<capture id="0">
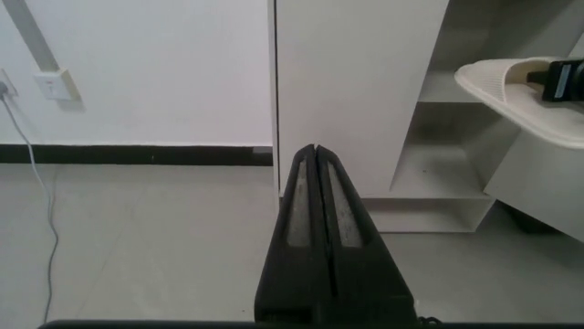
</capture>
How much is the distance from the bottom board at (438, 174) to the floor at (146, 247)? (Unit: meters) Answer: 0.668
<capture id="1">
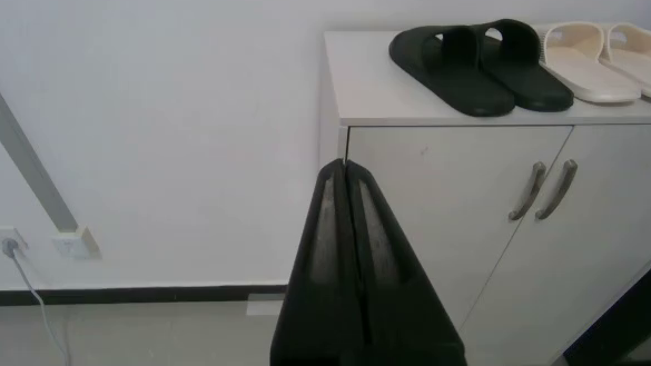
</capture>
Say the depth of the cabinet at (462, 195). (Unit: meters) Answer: 0.406
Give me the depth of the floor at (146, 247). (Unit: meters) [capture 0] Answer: 0.664
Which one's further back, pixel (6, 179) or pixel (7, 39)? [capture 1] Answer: pixel (6, 179)
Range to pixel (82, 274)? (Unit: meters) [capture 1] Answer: 0.828
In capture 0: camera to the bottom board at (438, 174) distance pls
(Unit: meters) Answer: 0.646
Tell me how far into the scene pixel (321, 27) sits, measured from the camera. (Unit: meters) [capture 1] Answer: 0.529
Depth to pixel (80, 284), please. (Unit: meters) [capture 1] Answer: 0.851
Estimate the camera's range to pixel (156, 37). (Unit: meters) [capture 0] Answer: 0.636
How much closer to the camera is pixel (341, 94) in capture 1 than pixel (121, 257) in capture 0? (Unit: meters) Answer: 0.285
